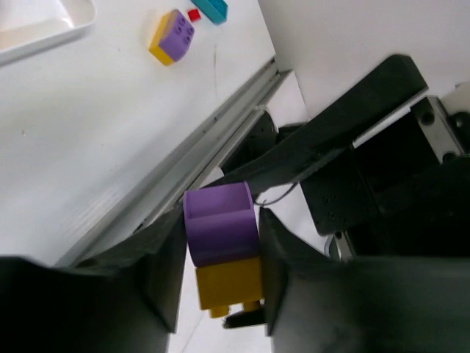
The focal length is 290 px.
In reality, the purple brick seen at (178, 33) is 0.034 metres wide.
Measured end to end, the purple brick seen at (178, 33) is approximately 0.053 metres.
From the yellow lego seen at (229, 283) to the purple brick seen at (178, 33) it is 0.331 metres.
The nearer to the camera, of the purple brick seen at (178, 33) and the yellow lego seen at (229, 283), is the yellow lego.
